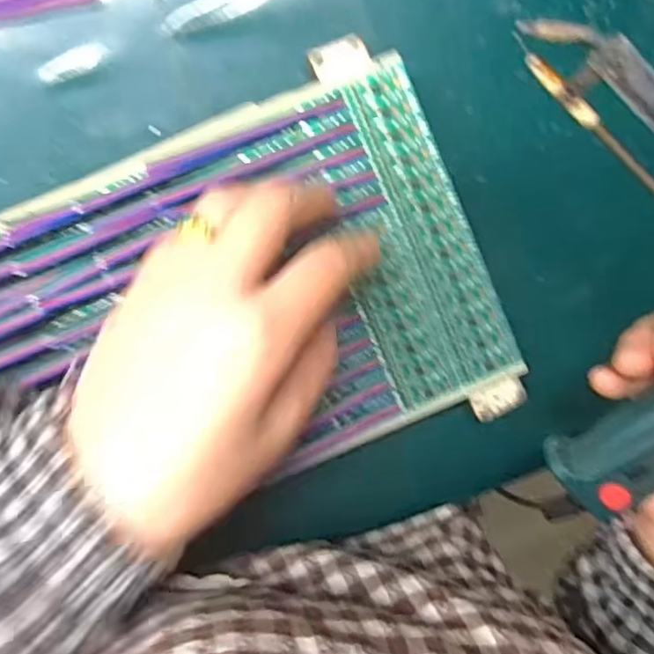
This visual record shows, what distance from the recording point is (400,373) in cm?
32.8

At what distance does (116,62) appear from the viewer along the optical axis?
0.30 meters

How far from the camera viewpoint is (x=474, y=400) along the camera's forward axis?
1.131 feet

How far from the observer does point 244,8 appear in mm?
304

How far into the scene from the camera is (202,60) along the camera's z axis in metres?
0.31

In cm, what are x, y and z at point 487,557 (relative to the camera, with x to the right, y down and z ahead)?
(8.3, 11.3, 36.7)

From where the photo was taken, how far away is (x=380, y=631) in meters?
0.26

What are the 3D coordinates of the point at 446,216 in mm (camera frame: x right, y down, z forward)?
(57, -55, 308)

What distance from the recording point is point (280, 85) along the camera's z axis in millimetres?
311

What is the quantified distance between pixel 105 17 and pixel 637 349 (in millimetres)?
280

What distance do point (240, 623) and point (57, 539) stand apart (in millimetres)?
76

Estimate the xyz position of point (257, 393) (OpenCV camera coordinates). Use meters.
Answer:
(-0.022, 0.018, 0.217)

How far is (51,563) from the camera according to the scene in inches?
8.43

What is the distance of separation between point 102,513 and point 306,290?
92 mm

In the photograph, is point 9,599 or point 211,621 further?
point 211,621

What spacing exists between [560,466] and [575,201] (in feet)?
0.44

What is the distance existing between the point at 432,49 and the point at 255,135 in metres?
0.10

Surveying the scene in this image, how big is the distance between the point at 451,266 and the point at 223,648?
18.0cm

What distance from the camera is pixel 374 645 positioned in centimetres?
25.4
